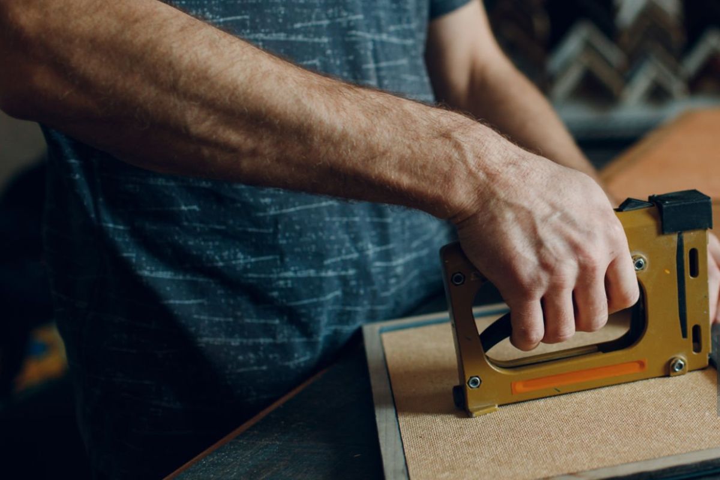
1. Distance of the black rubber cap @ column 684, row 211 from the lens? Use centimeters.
Around 58.2 centimeters.
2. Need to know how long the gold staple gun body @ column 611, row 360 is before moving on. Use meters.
0.168 meters.
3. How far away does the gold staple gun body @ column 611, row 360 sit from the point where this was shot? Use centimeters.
I'd estimate 60.0 centimeters.
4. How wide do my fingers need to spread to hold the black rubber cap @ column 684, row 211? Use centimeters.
Somewhere near 2.4 centimeters.
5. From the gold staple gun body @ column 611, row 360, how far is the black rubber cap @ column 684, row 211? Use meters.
0.099 meters or so.
